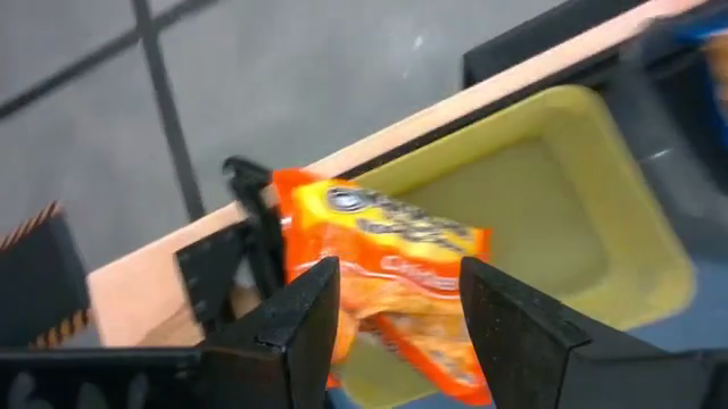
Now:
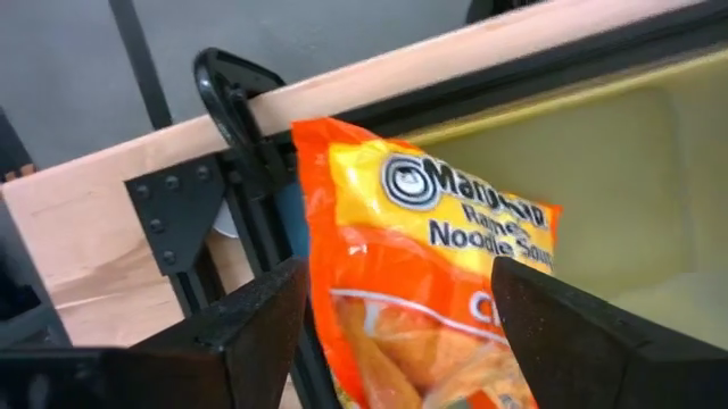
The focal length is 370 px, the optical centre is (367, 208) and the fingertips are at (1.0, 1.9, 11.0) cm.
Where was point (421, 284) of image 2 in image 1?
[351, 252]
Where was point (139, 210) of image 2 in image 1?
[184, 271]
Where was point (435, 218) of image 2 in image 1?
[361, 217]
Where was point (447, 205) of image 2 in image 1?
[372, 211]
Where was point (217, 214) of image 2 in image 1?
[237, 269]
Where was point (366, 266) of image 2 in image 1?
[320, 248]
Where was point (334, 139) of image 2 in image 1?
[299, 181]
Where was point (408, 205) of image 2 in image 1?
[343, 211]
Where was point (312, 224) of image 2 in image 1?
[288, 234]
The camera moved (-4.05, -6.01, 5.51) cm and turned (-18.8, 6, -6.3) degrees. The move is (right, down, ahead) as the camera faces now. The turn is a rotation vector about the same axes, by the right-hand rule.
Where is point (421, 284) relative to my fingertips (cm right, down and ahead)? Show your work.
Same point in image 1: (351, 252)
Lens distortion: small
Without the rotation = (351, 252) rotated by (18.8, -6, 6.3) degrees = (313, 125)
Shift in y = 125 - 284 = -159 px
Pixels from centre = 125 - 208 = -83 px
Depth = (focal length * move down - pixels from centre * move ahead) / shift = (370 * (-6.01) - (-83) * 5.51) / (-159) = (-2223.7 - (-457.33)) / (-159) = -1766.37 / (-159) = 11.1 cm
Right of the camera = (x - centre x) * depth / focal length = (421 - 367) * 11.1 / 370 = 1.6 cm
Down from the camera = (y - centre y) * depth / focal length = (284 - 208) * 11.1 / 370 = 2.3 cm
Offset = (right, down, depth) - fingertips = (1.6, 2.3, 11.1) - (1.0, 1.9, 11.0) = (0.6, 0.4, 0.1) cm
Is that point where the fingertips would close? yes
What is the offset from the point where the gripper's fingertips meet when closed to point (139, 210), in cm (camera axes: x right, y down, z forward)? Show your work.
Same point in image 1: (184, 271)
Lens distortion: small
Without the rotation = (184, 271) rotated by (18.8, -6, 6.3) degrees = (132, 124)
Shift in y = 124 - 210 = -86 px
Pixels from centre = 124 - 208 = -84 px
Depth = (focal length * move down - pixels from centre * move ahead) / shift = (370 * (-6.01) - (-84) * 5.51) / (-86) = (-2223.7 - (-462.84)) / (-86) = -1760.86 / (-86) = 20.5 cm
Right of the camera ≈ -12.8 cm
Down from the camera ≈ 0.2 cm
Offset = (right, down, depth) - fingertips = (-12.8, 0.2, 20.5) - (1.0, 1.9, 11.0) = (-13.8, -1.7, 9.5) cm
Is that point where the fingertips would close? no
